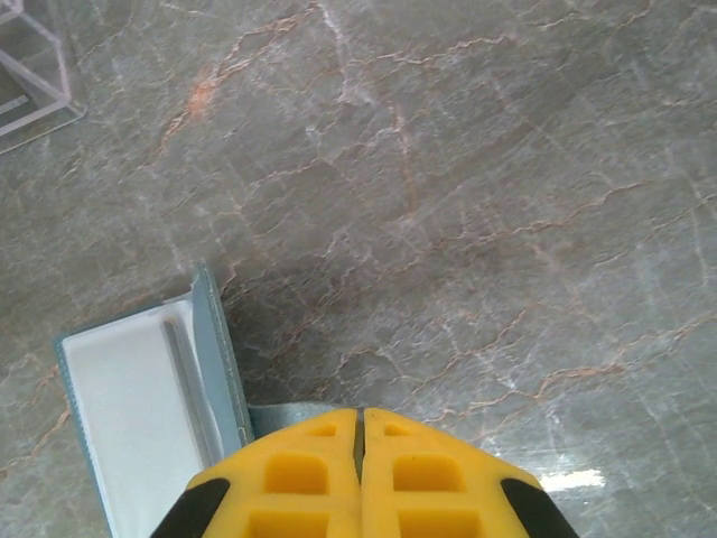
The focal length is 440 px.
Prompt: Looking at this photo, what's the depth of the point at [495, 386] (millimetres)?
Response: 161 millimetres

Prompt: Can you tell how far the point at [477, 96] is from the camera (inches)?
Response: 6 inches

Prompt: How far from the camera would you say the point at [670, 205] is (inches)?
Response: 6 inches

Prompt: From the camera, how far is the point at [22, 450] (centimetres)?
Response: 21 centimetres

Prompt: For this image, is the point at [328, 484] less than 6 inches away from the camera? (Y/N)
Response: Y

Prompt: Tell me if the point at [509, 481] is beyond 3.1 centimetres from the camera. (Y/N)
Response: Y

